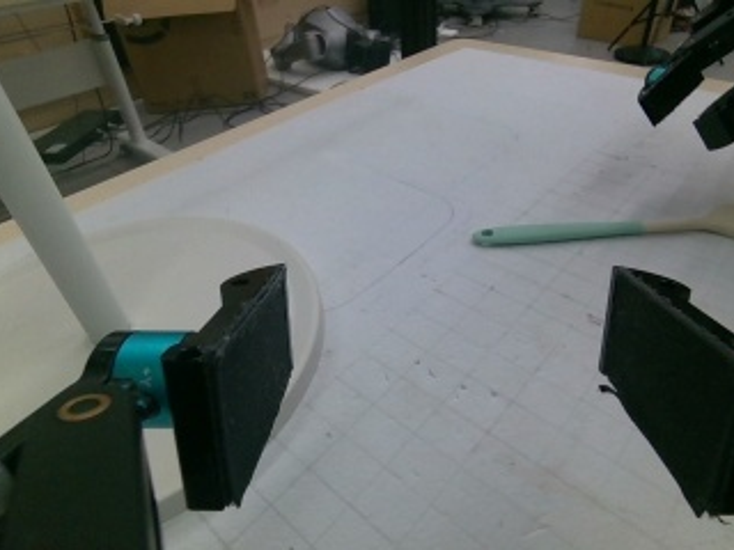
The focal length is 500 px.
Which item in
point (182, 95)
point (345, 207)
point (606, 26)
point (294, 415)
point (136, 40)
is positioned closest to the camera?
point (294, 415)

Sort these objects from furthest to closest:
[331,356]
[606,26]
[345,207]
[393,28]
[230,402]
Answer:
[393,28], [606,26], [345,207], [331,356], [230,402]

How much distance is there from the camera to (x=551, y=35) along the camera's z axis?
9.280ft

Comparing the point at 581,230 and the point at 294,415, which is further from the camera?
the point at 581,230

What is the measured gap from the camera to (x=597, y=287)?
26.9cm

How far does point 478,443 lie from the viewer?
203mm

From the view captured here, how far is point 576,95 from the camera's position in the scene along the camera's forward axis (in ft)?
1.61

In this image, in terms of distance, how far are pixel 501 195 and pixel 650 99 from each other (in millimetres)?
110

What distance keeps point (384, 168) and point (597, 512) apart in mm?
286

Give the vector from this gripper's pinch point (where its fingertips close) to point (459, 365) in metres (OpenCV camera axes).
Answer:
(0.027, 0.036, 0.123)

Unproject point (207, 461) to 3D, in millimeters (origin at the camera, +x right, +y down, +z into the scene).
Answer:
(-23, 27, 74)

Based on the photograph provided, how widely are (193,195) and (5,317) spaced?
0.15 metres

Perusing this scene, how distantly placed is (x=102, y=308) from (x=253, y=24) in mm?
2231

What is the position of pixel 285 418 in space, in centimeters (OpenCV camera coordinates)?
(-3.5, 6.2, 21.8)

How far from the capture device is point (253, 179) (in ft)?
1.30

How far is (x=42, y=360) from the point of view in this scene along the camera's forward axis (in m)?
0.24

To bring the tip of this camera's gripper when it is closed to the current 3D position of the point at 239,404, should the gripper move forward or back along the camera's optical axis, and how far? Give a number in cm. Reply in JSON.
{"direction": "back", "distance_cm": 3.4}

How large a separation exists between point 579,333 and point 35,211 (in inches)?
9.73

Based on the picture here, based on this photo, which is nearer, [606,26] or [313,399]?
[313,399]

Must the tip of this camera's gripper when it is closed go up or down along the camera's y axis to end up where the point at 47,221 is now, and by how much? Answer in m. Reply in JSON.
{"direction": "up", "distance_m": 0.029}

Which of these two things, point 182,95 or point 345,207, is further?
point 182,95

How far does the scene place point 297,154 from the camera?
16.71 inches

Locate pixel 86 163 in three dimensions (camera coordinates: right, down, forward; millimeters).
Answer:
(-1046, -416, 1921)

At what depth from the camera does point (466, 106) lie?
484mm

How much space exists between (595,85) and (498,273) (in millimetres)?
339

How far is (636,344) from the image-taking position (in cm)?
9.0

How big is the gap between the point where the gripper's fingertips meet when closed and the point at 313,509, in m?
0.12
